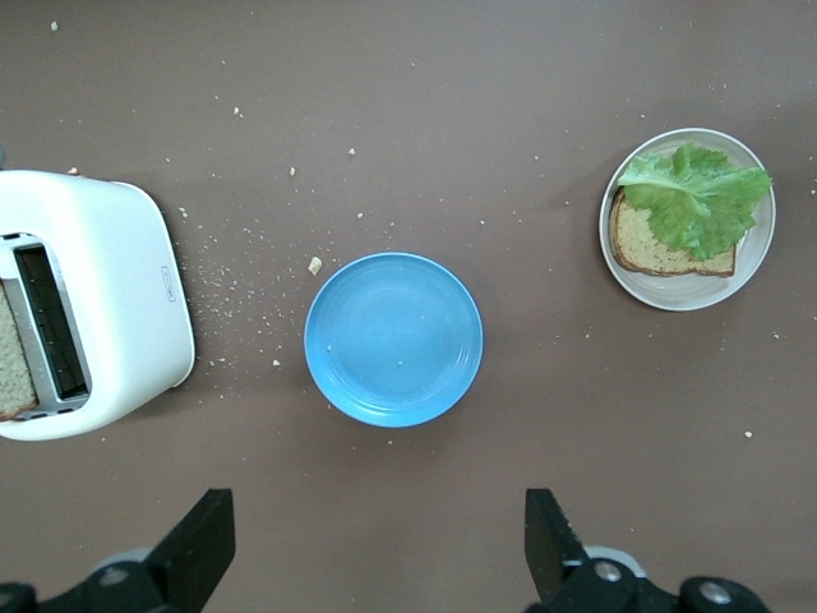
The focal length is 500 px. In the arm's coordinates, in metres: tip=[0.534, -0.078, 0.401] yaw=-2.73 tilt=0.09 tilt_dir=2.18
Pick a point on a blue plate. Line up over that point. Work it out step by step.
Blue plate: at (392, 337)
Going straight down, the gripper lands at: (397, 305)
Error right in the picture ≈ -0.007 m
Error up in the picture ≈ -0.038 m
Picture right, in the arm's axes = (cos(yaw), sin(yaw)) = (cos(-2.73), sin(-2.73)) = (-0.916, -0.400)
Picture up, in the arm's axes = (-sin(yaw), cos(yaw)) = (0.400, -0.916)
Move = error right × picture right + error up × picture up = -0.007 × (-0.916, -0.400) + (-0.038) × (0.400, -0.916) = (-0.009, 0.038) m
Target = tip + move = (0.534, -0.078) + (-0.009, 0.038) = (0.525, -0.040) m
Length of the move = √((-0.009)² + 0.038²) = 0.039 m
Lined up to begin with (within 0.02 m)? 0.039 ≥ 0.02, so no
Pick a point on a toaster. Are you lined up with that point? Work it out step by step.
Toaster: at (89, 271)
Going straight down, the gripper lands at: (397, 305)
Error right in the picture ≈ -0.247 m
Error up in the picture ≈ 0.057 m
Picture right, in the arm's axes = (cos(yaw), sin(yaw)) = (cos(-2.73), sin(-2.73)) = (-0.916, -0.400)
Picture up, in the arm's axes = (-sin(yaw), cos(yaw)) = (0.400, -0.916)
Move = error right × picture right + error up × picture up = -0.247 × (-0.916, -0.400) + 0.057 × (0.400, -0.916) = (0.249, 0.047) m
Target = tip + move = (0.534, -0.078) + (0.249, 0.047) = (0.783, -0.031) m
Length of the move = √(0.249² + 0.047²) = 0.253 m
Lined up (within 0.02 m)? 0.253 ≥ 0.02, so no
